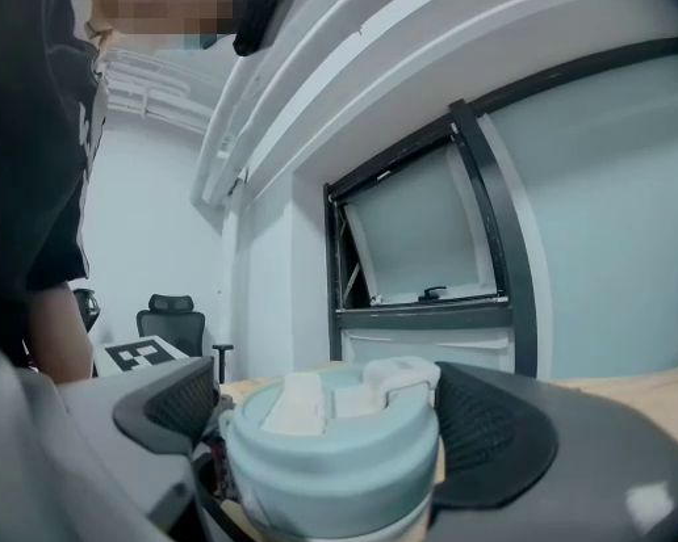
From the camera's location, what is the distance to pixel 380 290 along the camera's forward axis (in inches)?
52.12

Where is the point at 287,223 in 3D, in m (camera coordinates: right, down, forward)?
(-0.309, -0.285, 1.140)

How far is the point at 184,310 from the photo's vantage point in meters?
1.302

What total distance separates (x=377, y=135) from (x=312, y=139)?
41.8cm

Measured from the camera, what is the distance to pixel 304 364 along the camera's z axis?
998 millimetres

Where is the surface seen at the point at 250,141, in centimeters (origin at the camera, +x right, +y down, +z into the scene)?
(-54.6, -82.8, 104.0)

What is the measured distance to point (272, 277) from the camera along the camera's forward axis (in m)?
1.211

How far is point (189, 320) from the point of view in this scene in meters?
1.300

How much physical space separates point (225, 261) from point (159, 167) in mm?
1307

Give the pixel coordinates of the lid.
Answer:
[329,454]

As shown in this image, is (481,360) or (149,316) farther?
(149,316)

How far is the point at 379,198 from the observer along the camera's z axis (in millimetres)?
1207

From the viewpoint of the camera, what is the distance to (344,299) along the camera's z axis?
1.206 meters

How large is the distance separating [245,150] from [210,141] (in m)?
0.238

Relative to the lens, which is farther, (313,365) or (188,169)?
(188,169)

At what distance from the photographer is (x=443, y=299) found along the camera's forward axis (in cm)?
101.2

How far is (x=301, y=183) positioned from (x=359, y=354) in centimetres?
113.4

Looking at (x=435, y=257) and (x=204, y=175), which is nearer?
(x=435, y=257)
